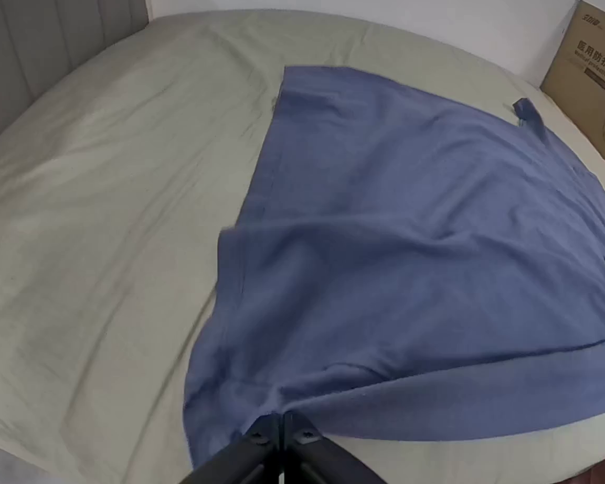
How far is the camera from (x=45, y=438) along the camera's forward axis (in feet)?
0.34

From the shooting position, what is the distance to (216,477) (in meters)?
0.06

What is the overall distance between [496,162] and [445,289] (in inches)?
9.71

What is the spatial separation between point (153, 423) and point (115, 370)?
40 mm

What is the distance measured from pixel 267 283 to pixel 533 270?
24.4 cm

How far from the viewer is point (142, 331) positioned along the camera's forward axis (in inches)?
6.26

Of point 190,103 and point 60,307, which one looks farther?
point 190,103

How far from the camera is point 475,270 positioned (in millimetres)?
224

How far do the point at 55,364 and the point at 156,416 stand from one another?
8.1cm

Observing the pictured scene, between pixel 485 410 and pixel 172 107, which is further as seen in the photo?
pixel 172 107

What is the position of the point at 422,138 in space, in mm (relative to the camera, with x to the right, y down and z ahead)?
(144, -129, 336)

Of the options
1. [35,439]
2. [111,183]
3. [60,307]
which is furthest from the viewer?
[111,183]

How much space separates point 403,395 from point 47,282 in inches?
10.33

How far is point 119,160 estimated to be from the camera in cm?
25.8

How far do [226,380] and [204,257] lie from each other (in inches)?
3.36

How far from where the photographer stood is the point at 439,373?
0.17 m

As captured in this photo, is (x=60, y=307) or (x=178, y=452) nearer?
(x=178, y=452)

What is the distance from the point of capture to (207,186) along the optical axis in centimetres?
24.0

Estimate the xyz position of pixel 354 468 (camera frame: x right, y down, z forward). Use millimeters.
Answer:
(15, 58, 61)

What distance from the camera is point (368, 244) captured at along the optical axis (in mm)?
218

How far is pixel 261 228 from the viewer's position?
0.694 feet

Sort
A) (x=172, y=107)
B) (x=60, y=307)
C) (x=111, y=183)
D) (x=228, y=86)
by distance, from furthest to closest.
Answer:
(x=228, y=86)
(x=172, y=107)
(x=111, y=183)
(x=60, y=307)

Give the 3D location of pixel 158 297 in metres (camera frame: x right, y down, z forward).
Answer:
(-0.093, 0.033, 0.175)
